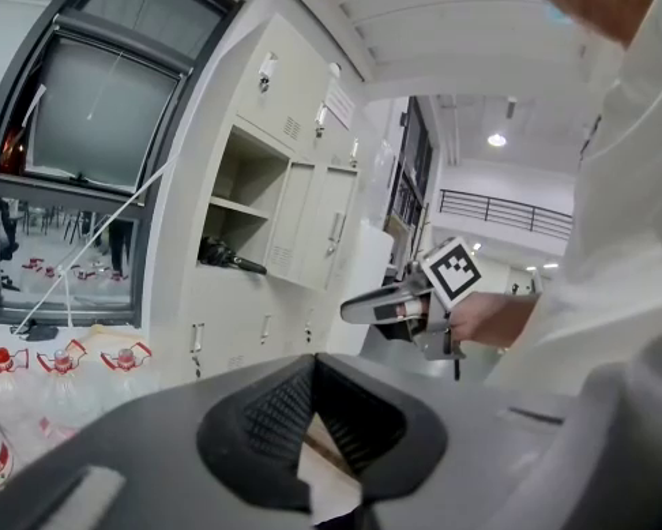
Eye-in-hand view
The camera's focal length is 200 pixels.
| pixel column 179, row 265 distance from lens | 49.3 cm |
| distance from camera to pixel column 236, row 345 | 67.7 cm |
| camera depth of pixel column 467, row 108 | 386.4 cm |
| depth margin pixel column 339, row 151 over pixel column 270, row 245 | 17.1 cm |
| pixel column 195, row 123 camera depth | 57.3 cm |
